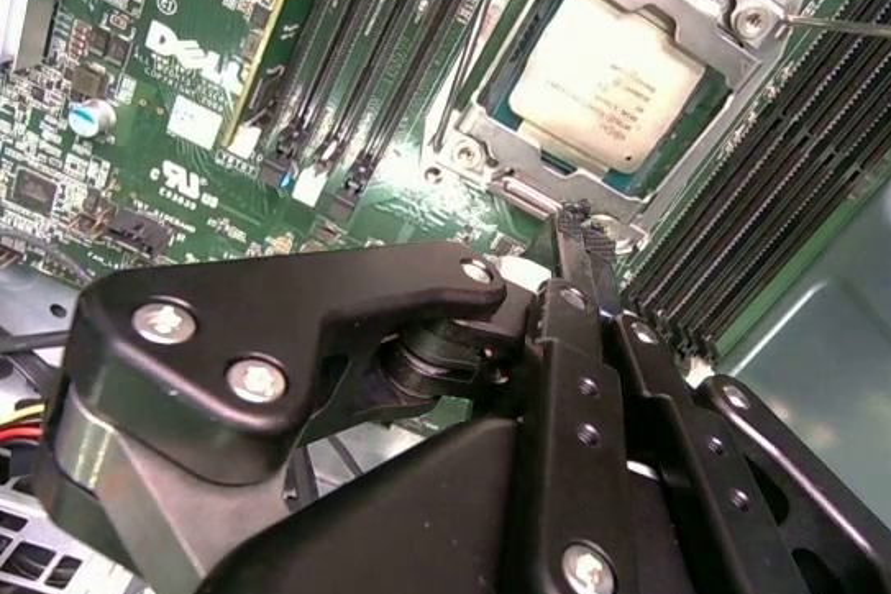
[INFO] the chip at pixel (607, 81) distance from lens: 0.17 m.
